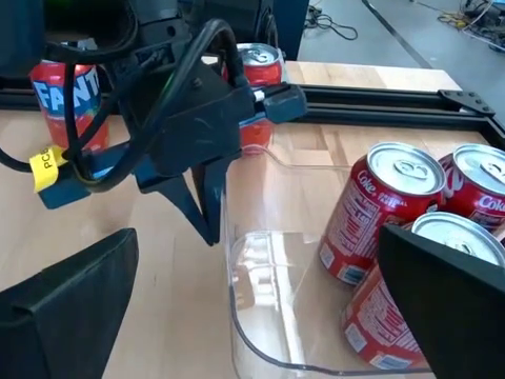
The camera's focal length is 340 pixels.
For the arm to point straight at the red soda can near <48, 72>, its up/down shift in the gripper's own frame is 4.8 centimetres up.
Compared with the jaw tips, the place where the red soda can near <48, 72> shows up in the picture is higher.
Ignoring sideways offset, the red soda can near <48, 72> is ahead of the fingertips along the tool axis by 25.0 centimetres.
